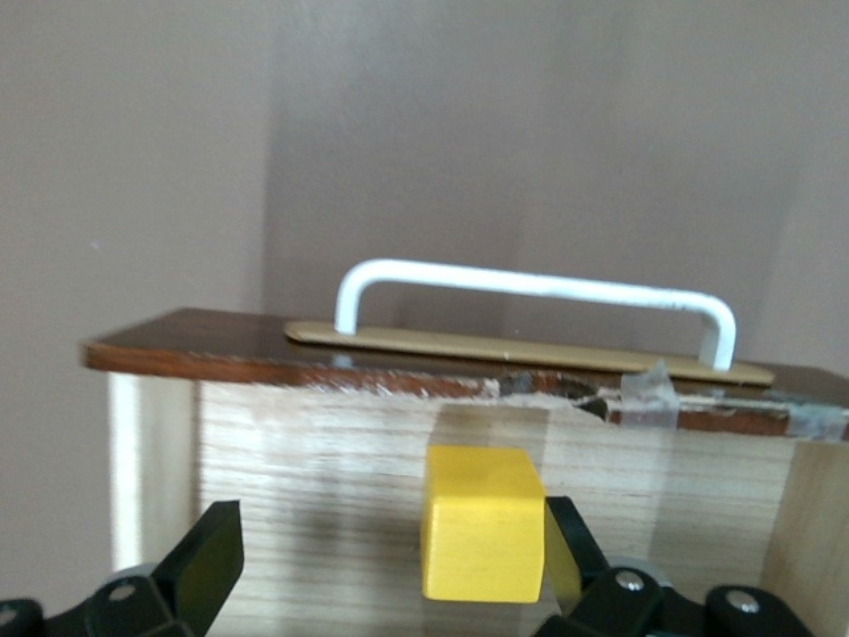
State whether the yellow block at (484, 496) appears to the left or right of the gripper in the photo.
a) right
b) left
Answer: a
How must the yellow block at (484, 496) translate in the camera frame (left/right, up/down, forward/back) to arrive where the white bar handle at (378, 271) is?
a) 0.042 m to the right / 0.089 m down / 0.003 m back
b) 0.042 m to the left / 0.089 m down / 0.003 m back
c) 0.042 m to the right / 0.089 m up / 0.003 m back
d) 0.042 m to the left / 0.089 m up / 0.003 m back
Answer: d
